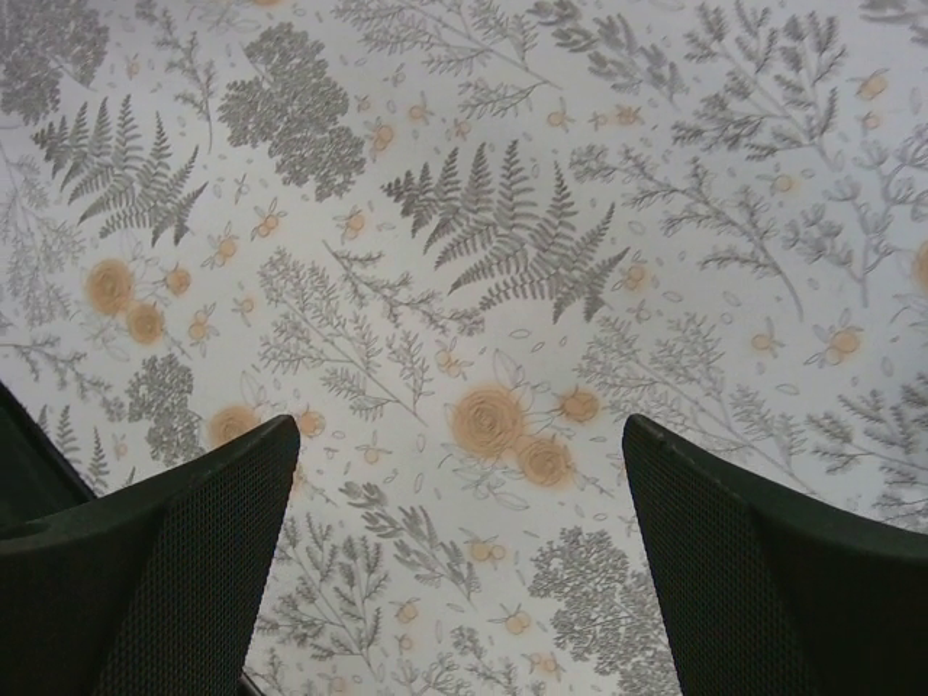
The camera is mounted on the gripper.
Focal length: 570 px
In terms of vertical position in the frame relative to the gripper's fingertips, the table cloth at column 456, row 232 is further up.
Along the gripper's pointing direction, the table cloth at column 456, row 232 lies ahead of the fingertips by 204 mm.
